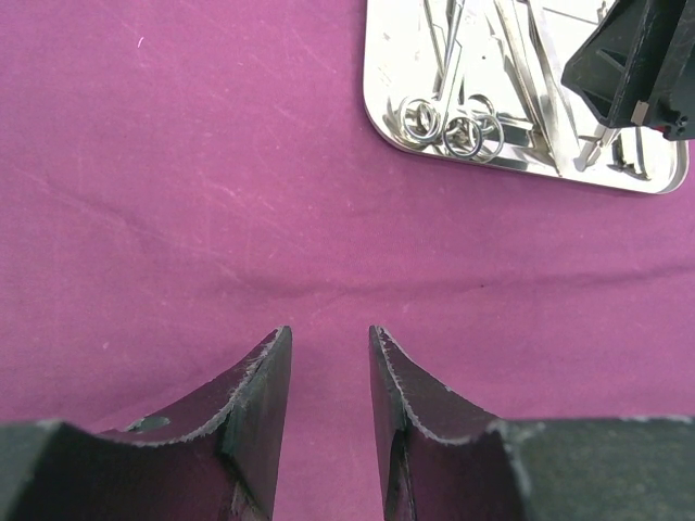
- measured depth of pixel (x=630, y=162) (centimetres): 30
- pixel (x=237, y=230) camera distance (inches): 9
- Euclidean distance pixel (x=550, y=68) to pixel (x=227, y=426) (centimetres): 31
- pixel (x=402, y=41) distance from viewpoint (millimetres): 258
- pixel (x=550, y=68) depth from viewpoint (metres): 0.29
